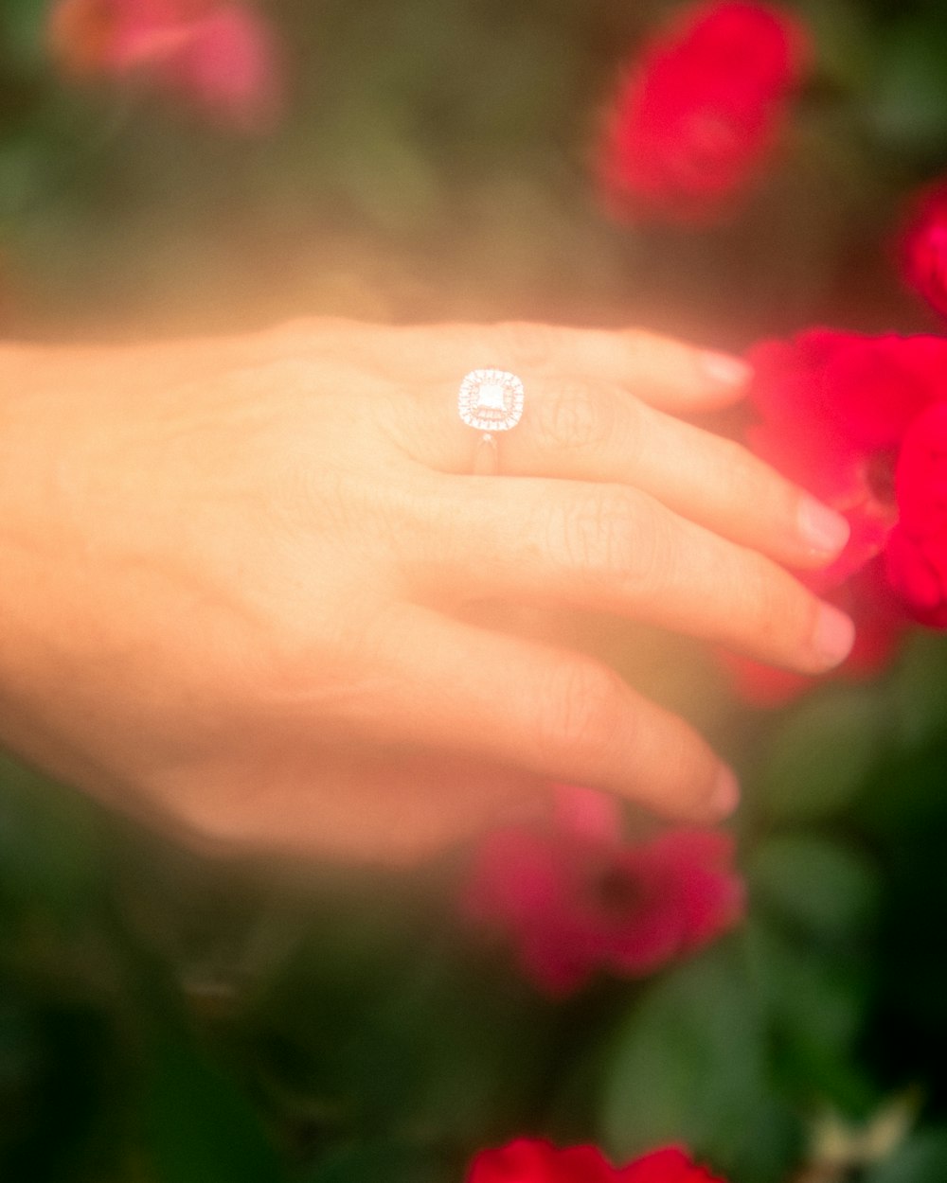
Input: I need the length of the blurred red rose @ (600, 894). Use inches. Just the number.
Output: 2
